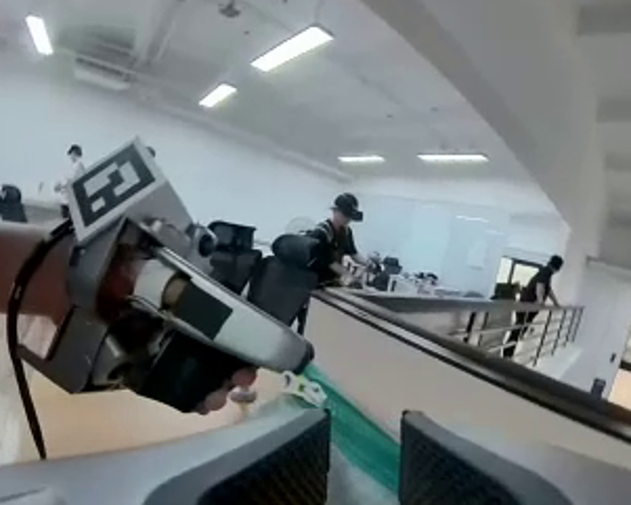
- depth of the spot at pixel [290, 195]
[m] A rough figure will do. Digits only.
= 7.3
- checking depth order, the spot at pixel [361, 170] or the spot at pixel [315, 36] nearer the camera?
= spot at pixel [315, 36]
- How far does the camera sit from the spot at pixel [168, 200]? [m] A rough figure will do. Digits only.
= 0.2
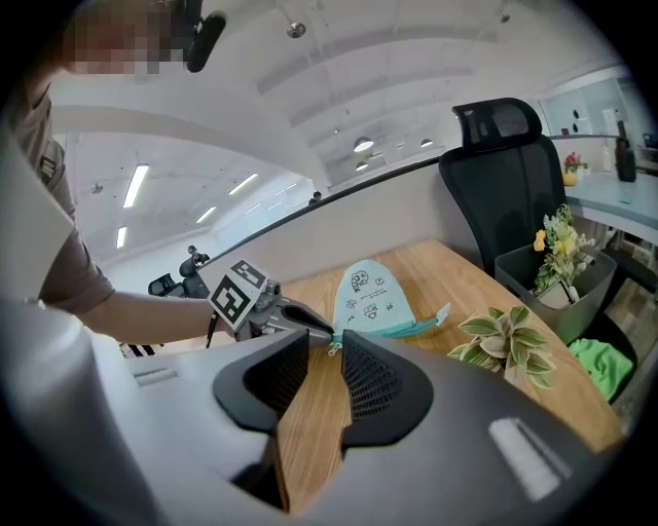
- depth of the spot at pixel [323, 365]
[m] A rough figure will do. Digits only.
= 0.2
- checking depth order, the spot at pixel [195, 292] or the spot at pixel [392, 237] nearer the camera?
= spot at pixel [392, 237]
- How far does the camera sit from the spot at pixel [238, 175]? [m] A rough figure will do. Digits only.
= 4.7
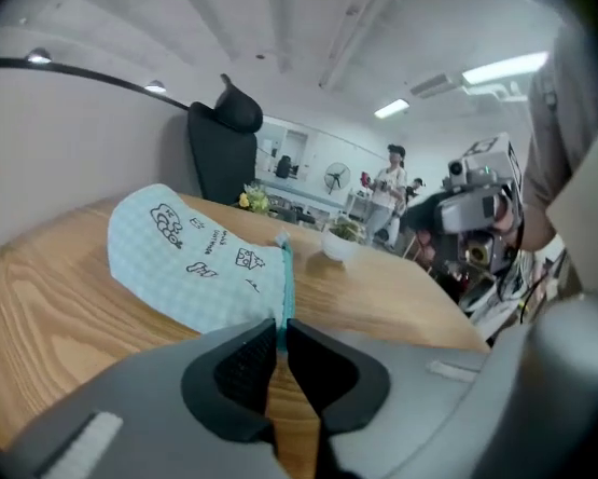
- depth of the plant near [343, 231]
[m] A rough figure will do. Digits only.
= 0.3
- checking depth order, the spot at pixel [281, 377] or the spot at pixel [365, 297] nearer the camera?
= spot at pixel [281, 377]
- How far does the camera sit from the spot at pixel [338, 264]? [m] A rough figure will do. Digits only.
= 0.3
